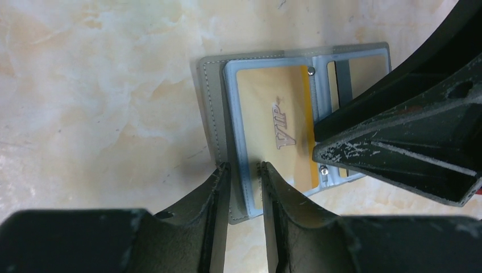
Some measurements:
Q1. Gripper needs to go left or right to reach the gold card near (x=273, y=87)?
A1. Right

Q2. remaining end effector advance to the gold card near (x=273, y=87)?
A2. Around 4.3 centimetres

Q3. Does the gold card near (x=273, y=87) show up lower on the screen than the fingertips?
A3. No

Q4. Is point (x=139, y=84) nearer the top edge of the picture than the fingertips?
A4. Yes

